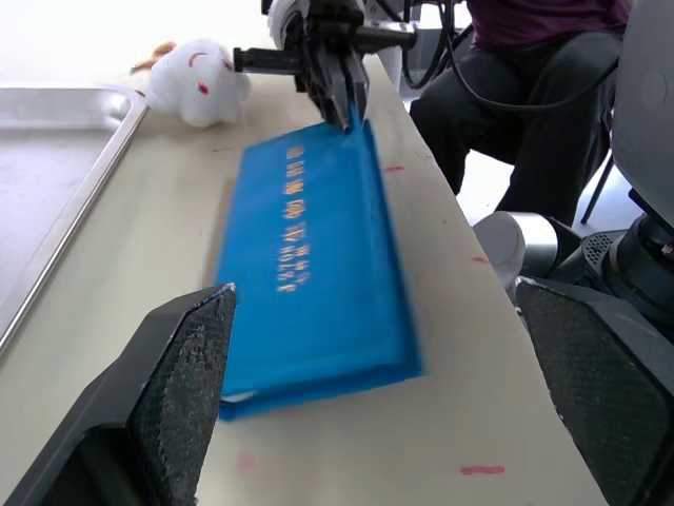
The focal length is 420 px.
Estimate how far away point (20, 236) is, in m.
0.241
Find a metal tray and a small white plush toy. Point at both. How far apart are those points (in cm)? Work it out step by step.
Metal tray: pixel (64, 134), depth ≈ 32.4 cm
Small white plush toy: pixel (195, 83), depth ≈ 29.8 cm
Offset in the image plane ≈ 11.7 cm
Depth offset = 32.4 − 29.8 = 2.6 cm
Total distance = √(offset in the image plane² + depth offset²) = √(11.7² + 2.6²) = 12.0 cm
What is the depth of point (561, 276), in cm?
35.7
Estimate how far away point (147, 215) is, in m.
0.259
